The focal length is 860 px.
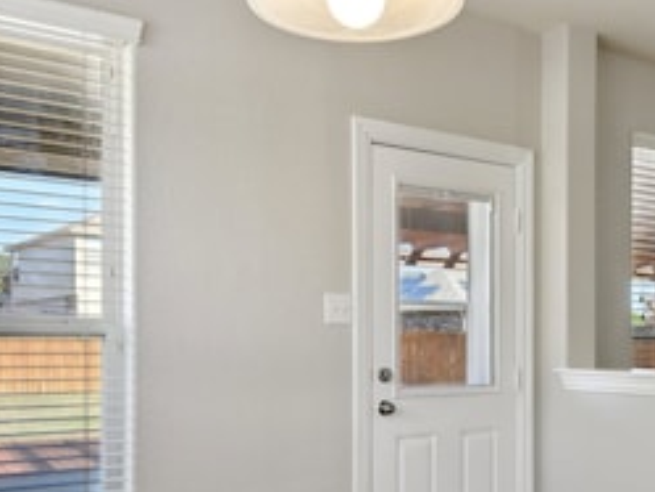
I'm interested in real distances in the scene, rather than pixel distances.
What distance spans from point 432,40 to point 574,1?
25.5 inches

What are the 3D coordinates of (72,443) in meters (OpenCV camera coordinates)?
(-0.86, 0.68, 3.02)

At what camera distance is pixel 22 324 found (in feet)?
9.72

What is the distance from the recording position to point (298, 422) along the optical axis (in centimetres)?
337

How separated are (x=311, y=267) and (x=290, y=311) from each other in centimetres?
20

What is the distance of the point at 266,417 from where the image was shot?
10.9ft

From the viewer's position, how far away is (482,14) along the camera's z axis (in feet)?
13.1

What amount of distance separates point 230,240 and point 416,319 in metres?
0.91

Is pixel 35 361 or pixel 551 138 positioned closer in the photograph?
pixel 35 361

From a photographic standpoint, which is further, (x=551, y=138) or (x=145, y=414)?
(x=551, y=138)

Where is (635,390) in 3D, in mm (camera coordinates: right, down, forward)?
(1310, 612, 3474)

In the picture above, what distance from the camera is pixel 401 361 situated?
11.9ft

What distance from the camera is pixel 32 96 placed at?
121 inches

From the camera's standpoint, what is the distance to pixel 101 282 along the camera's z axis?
10.2 ft

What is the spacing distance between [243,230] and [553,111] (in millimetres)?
1684

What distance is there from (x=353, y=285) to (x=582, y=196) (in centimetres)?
127

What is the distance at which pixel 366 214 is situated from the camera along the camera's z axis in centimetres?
359

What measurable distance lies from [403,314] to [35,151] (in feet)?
5.04

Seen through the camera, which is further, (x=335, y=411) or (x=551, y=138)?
(x=551, y=138)

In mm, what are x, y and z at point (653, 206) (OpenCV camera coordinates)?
(1802, -219, 4599)

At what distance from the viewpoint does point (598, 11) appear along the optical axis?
3905 millimetres
